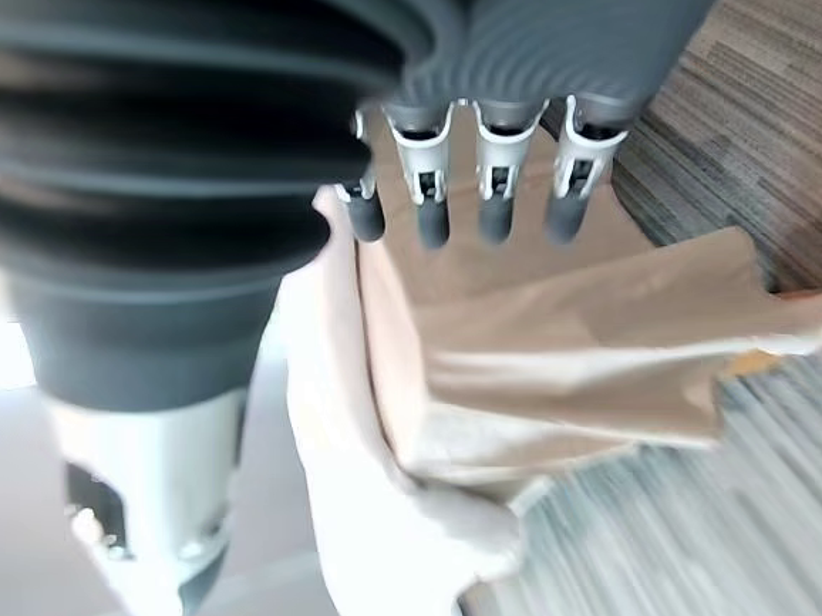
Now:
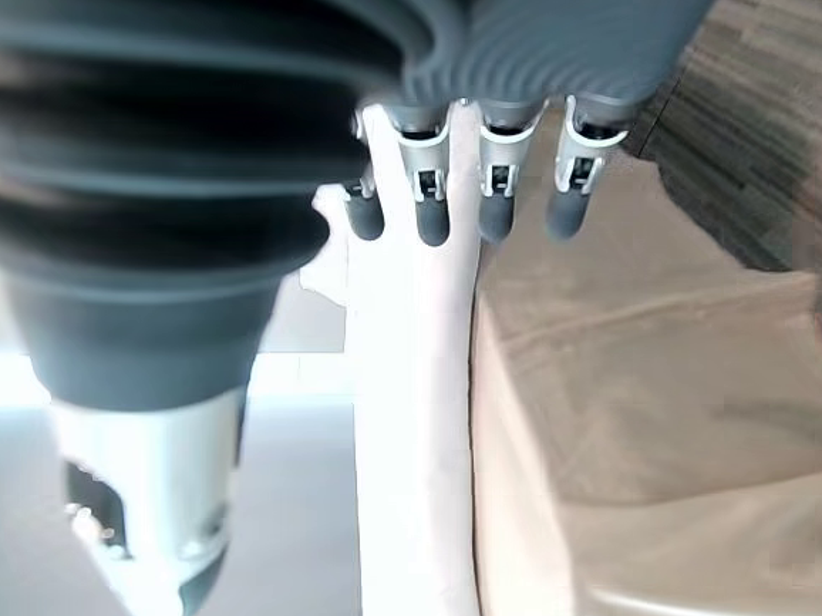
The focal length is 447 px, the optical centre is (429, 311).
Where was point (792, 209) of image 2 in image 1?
hidden
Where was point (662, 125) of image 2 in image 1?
hidden
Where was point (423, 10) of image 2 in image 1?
on the gripper
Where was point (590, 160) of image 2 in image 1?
on the gripper
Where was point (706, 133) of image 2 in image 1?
hidden
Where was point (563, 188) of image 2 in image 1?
on the gripper
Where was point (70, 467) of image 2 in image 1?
on the gripper
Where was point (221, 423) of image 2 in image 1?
on the gripper
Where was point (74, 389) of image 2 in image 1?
on the gripper
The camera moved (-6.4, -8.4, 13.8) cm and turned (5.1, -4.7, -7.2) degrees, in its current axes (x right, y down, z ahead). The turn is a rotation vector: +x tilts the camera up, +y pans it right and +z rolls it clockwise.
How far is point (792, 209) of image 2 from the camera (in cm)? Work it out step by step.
Same point in image 1: hidden, so can't triangulate
Depth by eye ≈ 59.9 cm
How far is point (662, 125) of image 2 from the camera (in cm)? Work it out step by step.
Same point in image 1: hidden, so can't triangulate
Depth by eye ≈ 79.5 cm
